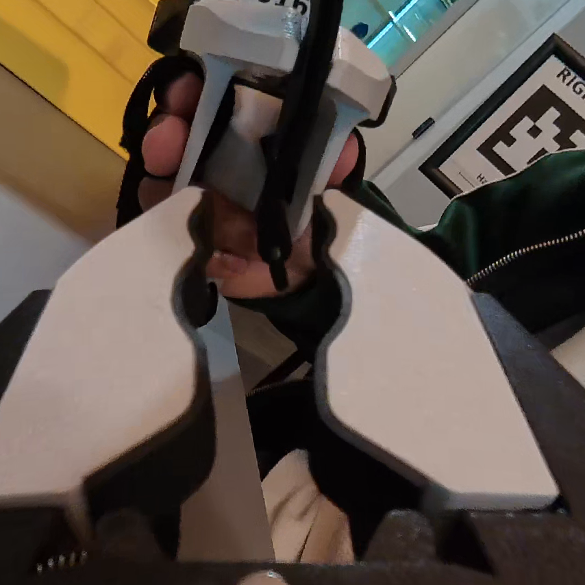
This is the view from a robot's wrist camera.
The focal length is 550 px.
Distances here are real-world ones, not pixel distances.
The vector from the spot at pixel (x=353, y=440) to the spot at pixel (x=279, y=363) has a length of 36 centimeters.
Taking depth into account, the spot at pixel (x=161, y=77) and the spot at pixel (x=523, y=33) are 362 centimeters apart.
Of the spot at pixel (x=523, y=33) and the spot at pixel (x=161, y=77), the lower depth value goes to the spot at pixel (x=161, y=77).
